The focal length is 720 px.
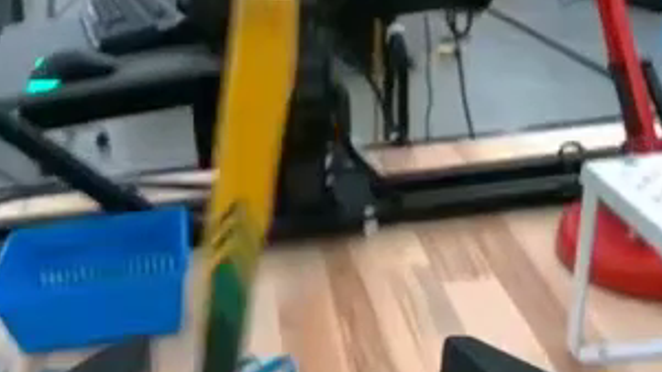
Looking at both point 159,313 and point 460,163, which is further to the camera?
point 460,163

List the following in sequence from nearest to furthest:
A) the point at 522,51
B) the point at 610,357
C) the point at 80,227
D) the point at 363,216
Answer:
the point at 610,357 < the point at 80,227 < the point at 363,216 < the point at 522,51

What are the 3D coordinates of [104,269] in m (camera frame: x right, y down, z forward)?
(-0.192, 0.071, 0.584)

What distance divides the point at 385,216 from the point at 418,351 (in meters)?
0.189

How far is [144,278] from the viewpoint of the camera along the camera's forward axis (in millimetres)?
509

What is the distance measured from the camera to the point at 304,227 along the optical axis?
65.2 cm

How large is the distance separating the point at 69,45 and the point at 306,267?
722 millimetres

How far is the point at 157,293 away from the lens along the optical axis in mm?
517

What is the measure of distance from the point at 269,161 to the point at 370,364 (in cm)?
39.1

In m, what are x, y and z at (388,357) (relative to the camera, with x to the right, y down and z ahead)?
(0.038, 0.120, 0.500)

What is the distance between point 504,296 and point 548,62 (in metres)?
3.716

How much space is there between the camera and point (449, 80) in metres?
3.877

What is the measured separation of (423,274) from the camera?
0.598 meters

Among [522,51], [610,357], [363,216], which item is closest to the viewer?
[610,357]

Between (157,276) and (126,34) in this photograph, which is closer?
(157,276)

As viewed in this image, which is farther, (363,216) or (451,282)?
(363,216)

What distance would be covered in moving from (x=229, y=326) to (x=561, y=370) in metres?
0.399

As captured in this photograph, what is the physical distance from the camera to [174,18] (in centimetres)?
114.2

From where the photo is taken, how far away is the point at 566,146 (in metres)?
0.747

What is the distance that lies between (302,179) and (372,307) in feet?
0.499

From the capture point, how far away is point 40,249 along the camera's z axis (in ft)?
1.887

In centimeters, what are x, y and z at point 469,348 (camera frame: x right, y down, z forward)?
(1.9, 2.3, 10.1)

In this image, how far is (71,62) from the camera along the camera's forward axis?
97.9cm
